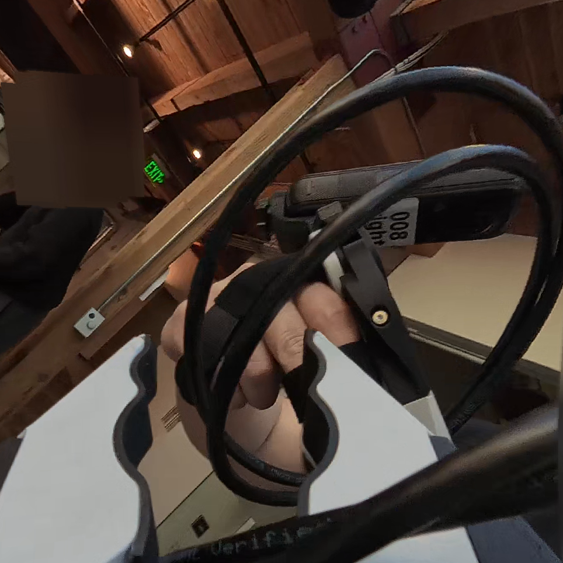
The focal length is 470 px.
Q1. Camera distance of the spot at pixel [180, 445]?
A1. Looks like 392.7 centimeters.

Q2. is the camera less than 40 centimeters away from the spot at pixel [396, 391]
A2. yes

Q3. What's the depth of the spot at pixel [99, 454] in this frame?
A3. 8.0 centimeters, roughly.

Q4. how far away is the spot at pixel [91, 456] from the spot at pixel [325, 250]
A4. Approximately 8.6 centimeters.

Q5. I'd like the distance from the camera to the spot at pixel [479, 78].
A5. Close to 16.0 centimeters.

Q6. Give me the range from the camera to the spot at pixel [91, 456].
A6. It's 8.0 centimeters away.

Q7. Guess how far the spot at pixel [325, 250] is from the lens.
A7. Estimated at 14.0 centimeters.

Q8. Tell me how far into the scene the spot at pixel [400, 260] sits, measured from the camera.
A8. Estimated at 446.7 centimeters.

